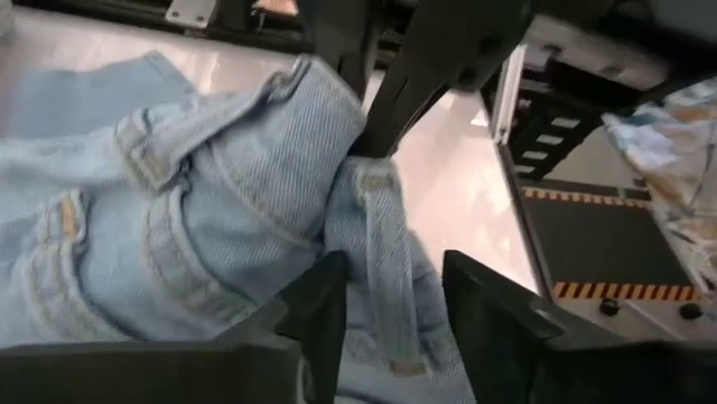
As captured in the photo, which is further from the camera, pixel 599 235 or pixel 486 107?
pixel 599 235

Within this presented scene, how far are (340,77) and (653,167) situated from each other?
8.154 ft

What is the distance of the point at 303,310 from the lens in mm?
68

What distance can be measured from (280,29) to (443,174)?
31.0 cm

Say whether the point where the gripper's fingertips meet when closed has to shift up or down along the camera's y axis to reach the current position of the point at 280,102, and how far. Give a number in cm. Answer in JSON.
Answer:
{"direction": "up", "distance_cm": 5.1}

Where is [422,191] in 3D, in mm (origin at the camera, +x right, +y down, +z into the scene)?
(72, -16, 426)

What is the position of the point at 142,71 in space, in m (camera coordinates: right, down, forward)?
(-0.255, -0.156, 0.418)

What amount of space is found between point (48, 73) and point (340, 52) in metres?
0.441

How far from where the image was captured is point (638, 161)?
207.2 cm

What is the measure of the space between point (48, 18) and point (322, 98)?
0.530 m

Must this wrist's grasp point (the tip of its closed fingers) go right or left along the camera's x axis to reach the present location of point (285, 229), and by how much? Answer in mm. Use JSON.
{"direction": "left", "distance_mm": 34}

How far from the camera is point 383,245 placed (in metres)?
0.109

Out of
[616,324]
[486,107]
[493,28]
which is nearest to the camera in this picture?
[493,28]

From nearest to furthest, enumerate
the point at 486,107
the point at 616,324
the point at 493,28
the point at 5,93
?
the point at 493,28 < the point at 5,93 < the point at 486,107 < the point at 616,324

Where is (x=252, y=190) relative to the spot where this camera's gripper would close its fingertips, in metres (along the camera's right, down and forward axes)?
(-0.044, -0.024, 0.004)

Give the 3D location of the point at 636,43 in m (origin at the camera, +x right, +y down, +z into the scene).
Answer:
(0.087, -0.051, 0.114)

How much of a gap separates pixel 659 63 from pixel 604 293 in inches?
66.45

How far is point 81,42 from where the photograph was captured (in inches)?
16.81

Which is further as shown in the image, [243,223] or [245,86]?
[245,86]

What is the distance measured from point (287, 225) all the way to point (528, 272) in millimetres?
353

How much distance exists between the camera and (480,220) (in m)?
0.420

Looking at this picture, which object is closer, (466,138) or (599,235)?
(466,138)

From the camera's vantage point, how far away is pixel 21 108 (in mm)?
355

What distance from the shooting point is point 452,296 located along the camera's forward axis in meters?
0.096

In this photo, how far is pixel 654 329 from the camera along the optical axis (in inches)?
56.56

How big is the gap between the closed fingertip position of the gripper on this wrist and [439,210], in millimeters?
317

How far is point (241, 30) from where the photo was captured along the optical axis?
1.592ft
